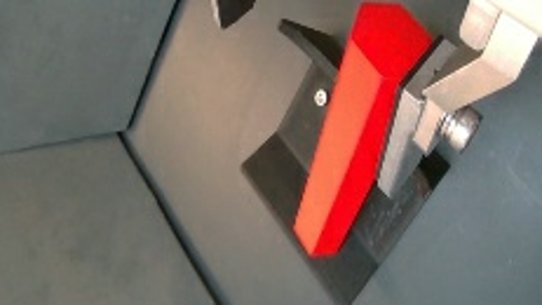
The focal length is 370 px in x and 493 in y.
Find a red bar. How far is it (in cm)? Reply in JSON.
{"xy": [385, 43], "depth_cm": 16.2}
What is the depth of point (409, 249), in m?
0.275
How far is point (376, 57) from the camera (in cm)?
15.7
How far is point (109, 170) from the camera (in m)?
0.417
